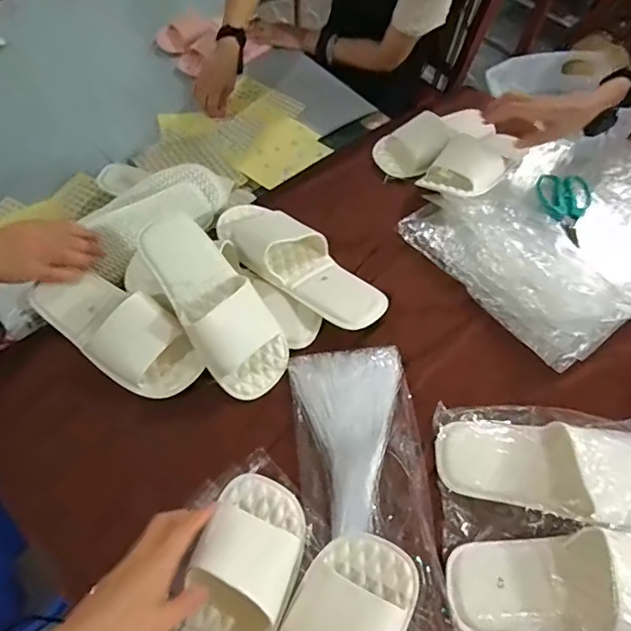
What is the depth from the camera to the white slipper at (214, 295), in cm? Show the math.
Edges: (164, 217), (269, 391)
Real size parallel to the image plane ≈ 25.0 cm
Apparent size = √((269 - 164)² + (391 - 217)²) = 203 px
Focal length ≈ 490 px
Depth = focal length · real size / apparent size = 490 · 25.0 / 203 = 60.3 cm
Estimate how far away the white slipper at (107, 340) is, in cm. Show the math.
Edges: (41, 284), (168, 398)
Real size parallel to the image plane ≈ 21.1 cm
Apparent size = √((168 - 41)² + (398 - 284)²) = 171 px
Depth = focal length · real size / apparent size = 490 · 21.1 / 171 = 60.5 cm
